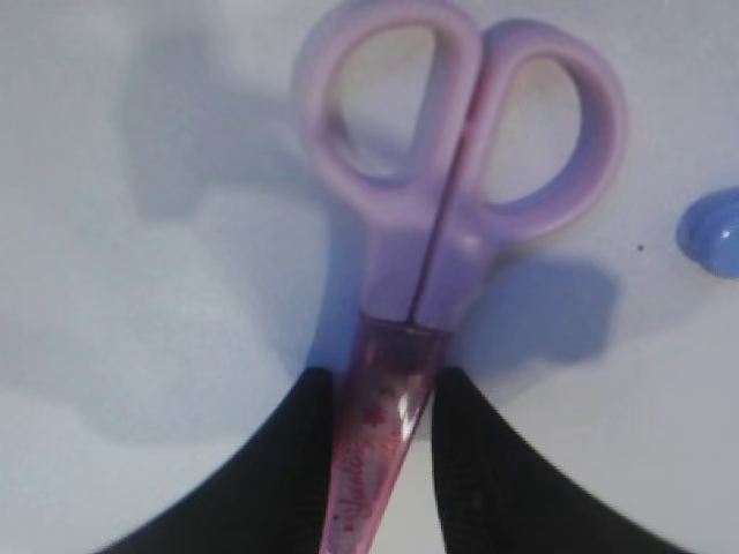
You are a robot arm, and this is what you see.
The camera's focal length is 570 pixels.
Q1. Depth to the pink scissors at (433, 266), please.
A1. about 10.5 cm

Q2. Depth to point (485, 133), please.
A2. about 9.5 cm

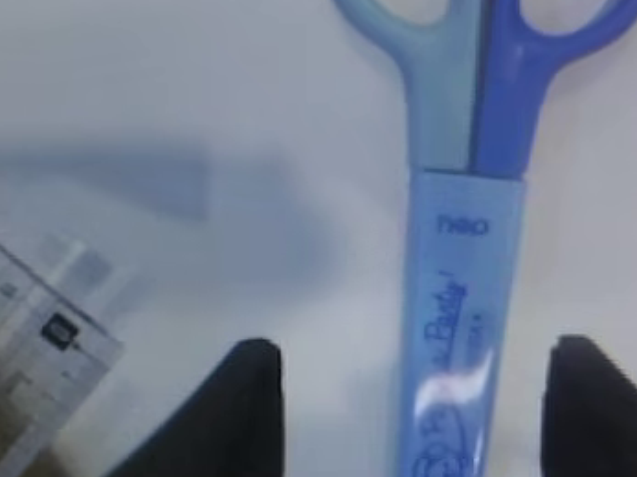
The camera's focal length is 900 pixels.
Q3. Depth to point (309, 452), please.
A3. about 17.1 cm

Q4. Depth to the blue scissors at (470, 175), please.
A4. about 14.9 cm

